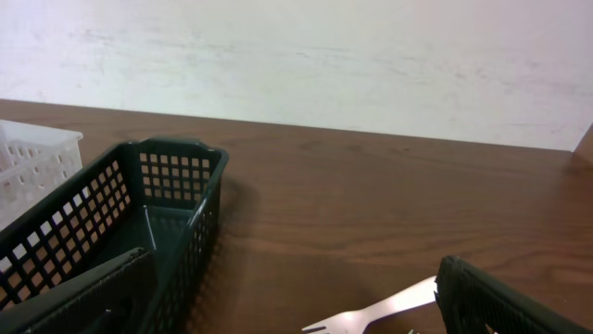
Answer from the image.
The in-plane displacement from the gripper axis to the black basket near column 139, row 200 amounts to 18.7 cm left and 11.7 cm down.
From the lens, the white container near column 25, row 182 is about 27.3 cm away.
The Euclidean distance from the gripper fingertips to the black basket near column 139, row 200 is 32.4 cm.
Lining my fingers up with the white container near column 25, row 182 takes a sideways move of 24.7 cm left.
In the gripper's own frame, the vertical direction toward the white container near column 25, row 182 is down.
